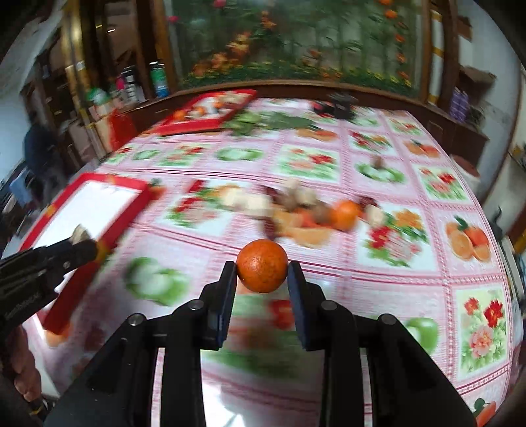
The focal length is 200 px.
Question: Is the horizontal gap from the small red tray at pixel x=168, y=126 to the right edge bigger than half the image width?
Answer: Yes

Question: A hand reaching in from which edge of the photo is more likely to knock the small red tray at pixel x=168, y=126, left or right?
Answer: Left

